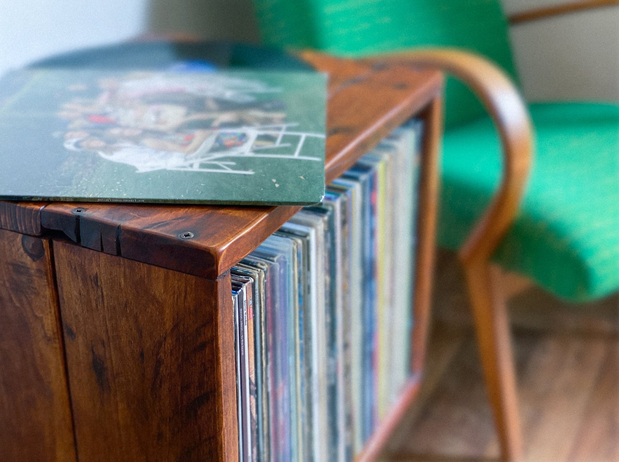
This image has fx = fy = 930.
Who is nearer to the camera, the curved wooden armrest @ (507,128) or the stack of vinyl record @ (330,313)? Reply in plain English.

The stack of vinyl record is nearer the lens.

